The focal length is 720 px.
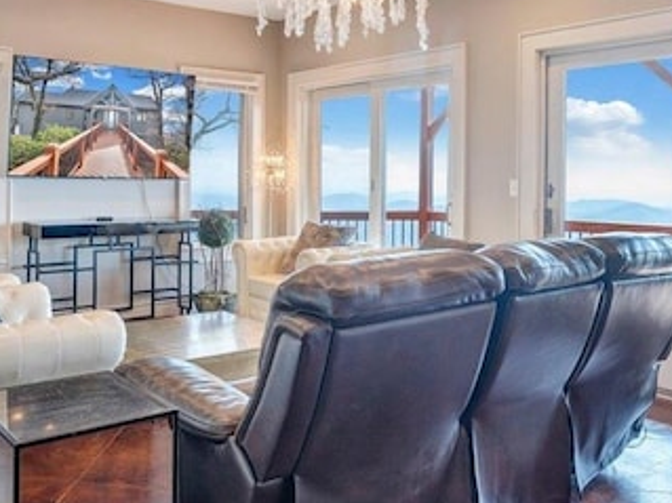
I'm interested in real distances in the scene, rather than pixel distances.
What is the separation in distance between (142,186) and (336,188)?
1.74 m

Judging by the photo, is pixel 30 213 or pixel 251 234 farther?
pixel 251 234

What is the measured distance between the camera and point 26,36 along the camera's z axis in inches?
204

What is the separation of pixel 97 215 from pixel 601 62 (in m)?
3.96

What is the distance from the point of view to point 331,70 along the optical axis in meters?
6.25

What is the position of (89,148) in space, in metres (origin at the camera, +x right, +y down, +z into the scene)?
(-2.01, -0.84, 5.65)

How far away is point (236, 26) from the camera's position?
254 inches

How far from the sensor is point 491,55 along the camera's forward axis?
508cm

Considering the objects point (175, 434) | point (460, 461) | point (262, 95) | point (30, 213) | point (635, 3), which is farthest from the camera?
point (262, 95)

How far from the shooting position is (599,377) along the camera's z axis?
9.26 feet

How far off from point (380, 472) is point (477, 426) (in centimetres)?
41

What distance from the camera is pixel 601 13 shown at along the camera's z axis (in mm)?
4452

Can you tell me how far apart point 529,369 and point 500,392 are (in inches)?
4.8

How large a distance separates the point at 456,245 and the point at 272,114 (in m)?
3.44

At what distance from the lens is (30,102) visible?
5255mm

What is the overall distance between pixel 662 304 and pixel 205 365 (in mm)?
1999

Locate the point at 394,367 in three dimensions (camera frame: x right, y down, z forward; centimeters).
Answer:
(15, 29, 191)

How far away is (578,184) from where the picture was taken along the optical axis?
482 cm

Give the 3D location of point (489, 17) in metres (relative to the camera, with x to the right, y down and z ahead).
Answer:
(1.08, -1.65, 5.07)

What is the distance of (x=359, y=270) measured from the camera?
6.05 feet

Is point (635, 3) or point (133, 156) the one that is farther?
point (133, 156)

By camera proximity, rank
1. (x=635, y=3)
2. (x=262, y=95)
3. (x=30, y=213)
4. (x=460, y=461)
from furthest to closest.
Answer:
(x=262, y=95) > (x=30, y=213) > (x=635, y=3) > (x=460, y=461)

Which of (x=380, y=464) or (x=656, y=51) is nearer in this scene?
(x=380, y=464)
